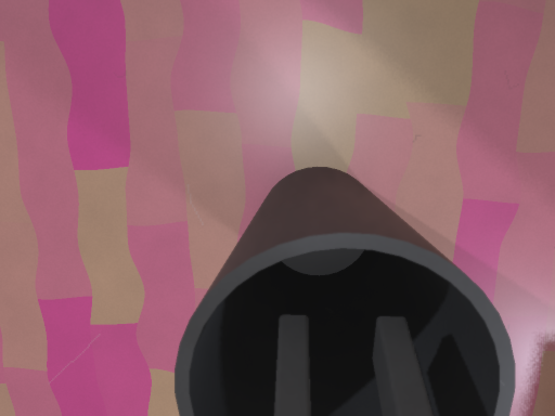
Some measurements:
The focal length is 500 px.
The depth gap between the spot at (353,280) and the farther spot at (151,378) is 34 millimeters.
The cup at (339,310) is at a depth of 179 millimeters.
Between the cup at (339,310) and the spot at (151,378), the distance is 101 millimeters.
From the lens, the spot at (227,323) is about 133 millimeters away.
